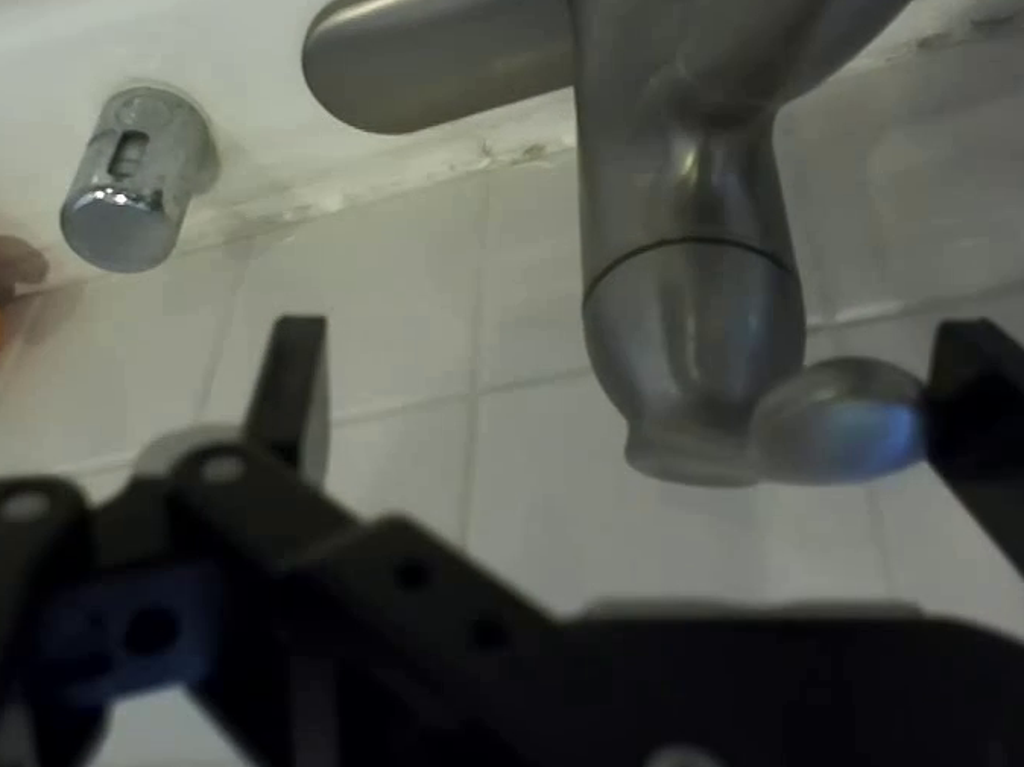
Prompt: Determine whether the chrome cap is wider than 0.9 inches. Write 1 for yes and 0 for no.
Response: 1

